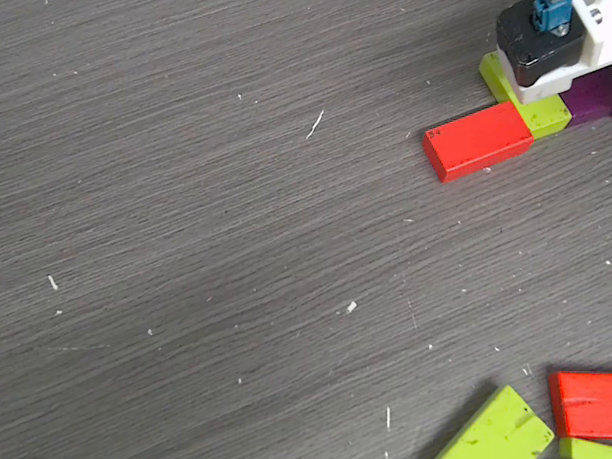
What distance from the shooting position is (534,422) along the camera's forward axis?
0.26 metres

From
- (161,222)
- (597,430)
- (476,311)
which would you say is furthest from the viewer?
(161,222)

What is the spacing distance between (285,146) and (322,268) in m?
0.08

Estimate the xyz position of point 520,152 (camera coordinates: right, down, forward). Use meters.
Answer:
(0.134, -0.046, 0.324)

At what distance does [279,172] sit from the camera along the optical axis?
32.5 cm

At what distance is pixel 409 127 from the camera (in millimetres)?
336

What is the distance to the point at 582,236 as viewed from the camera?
0.31 meters

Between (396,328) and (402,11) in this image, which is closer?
(396,328)

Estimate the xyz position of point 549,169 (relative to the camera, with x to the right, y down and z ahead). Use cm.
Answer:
(15.1, -3.6, 32.3)

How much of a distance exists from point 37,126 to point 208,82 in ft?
0.40

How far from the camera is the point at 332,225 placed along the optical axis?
0.31 meters

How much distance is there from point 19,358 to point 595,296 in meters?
0.32

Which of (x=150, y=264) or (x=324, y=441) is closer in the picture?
(x=324, y=441)

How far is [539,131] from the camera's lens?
12.63 inches

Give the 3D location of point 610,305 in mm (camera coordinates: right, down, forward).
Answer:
(168, 38, 292)

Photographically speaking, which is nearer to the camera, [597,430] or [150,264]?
[597,430]

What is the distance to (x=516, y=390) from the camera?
27.6 centimetres

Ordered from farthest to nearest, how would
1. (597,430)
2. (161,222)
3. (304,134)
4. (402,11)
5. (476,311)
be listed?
(402,11), (304,134), (161,222), (476,311), (597,430)

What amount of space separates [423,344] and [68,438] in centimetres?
19.5

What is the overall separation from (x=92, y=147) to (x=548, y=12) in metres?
0.28

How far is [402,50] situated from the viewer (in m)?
0.36

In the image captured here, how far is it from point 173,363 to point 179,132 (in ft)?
0.47

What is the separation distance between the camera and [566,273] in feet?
0.98
